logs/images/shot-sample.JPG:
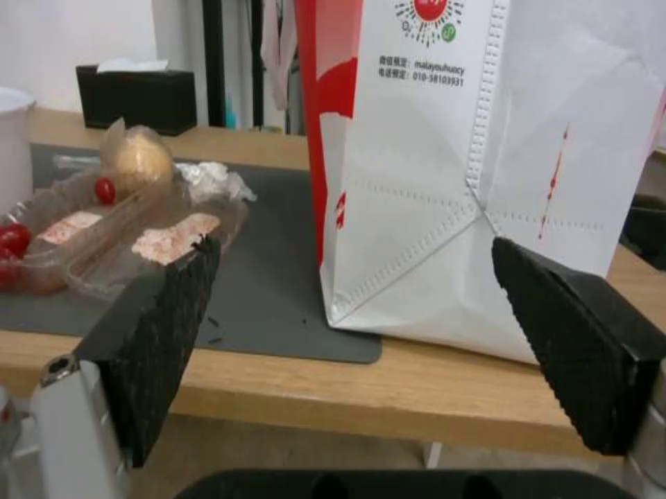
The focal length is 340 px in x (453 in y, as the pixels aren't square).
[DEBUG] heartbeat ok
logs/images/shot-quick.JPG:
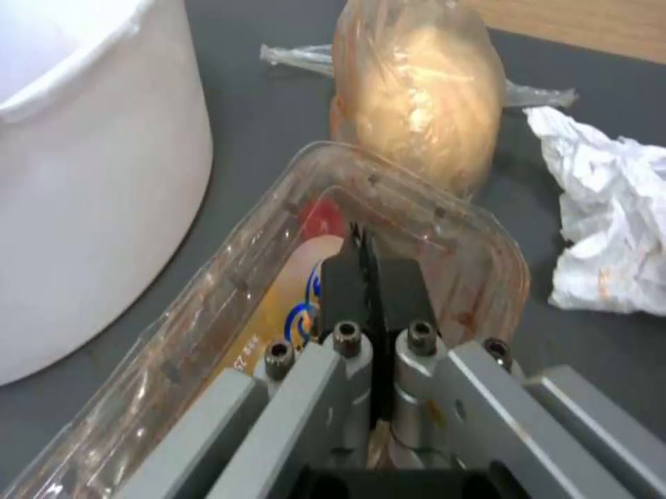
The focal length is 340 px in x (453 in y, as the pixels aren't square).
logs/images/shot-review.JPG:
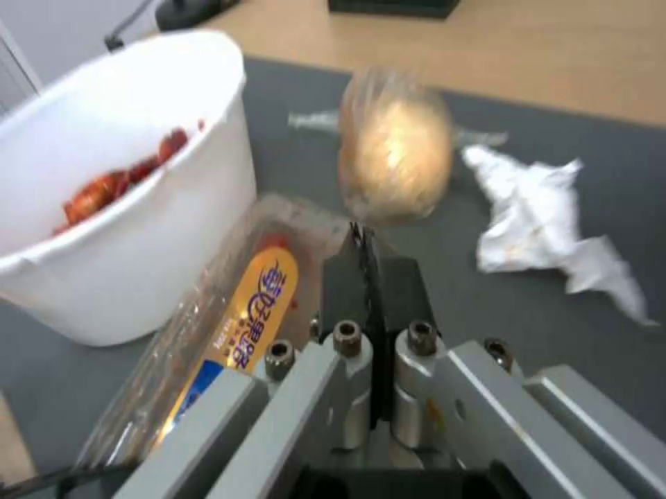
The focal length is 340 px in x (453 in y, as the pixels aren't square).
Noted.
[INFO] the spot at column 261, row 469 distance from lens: 57 mm
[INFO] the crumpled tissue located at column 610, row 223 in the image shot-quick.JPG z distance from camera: 134 mm
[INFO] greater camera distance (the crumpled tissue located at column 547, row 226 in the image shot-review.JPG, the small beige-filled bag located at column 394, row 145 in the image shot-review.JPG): The small beige-filled bag
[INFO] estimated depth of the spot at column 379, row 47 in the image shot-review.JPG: 454 mm
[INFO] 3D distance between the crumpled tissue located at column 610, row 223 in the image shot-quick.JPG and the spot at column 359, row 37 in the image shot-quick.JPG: 128 mm
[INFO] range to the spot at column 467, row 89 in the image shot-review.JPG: 361 mm
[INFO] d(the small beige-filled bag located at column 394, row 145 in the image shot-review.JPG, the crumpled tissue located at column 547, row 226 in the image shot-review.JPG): 107 mm
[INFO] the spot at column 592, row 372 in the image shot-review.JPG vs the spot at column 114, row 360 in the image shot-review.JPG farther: The spot at column 114, row 360 in the image shot-review.JPG
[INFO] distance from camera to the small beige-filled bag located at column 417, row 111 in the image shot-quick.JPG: 159 mm
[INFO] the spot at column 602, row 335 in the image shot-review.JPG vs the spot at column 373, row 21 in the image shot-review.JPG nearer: The spot at column 602, row 335 in the image shot-review.JPG
